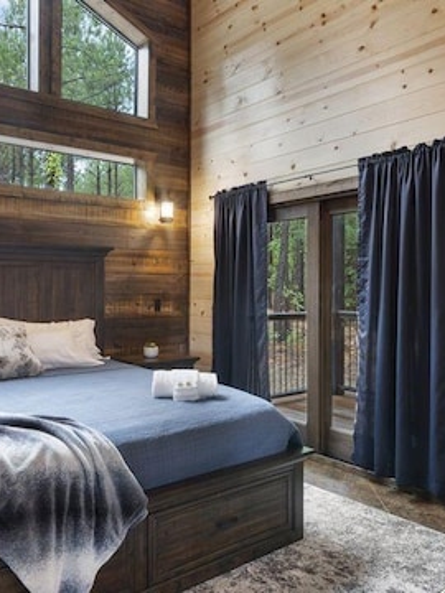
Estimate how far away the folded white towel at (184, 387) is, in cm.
283.2
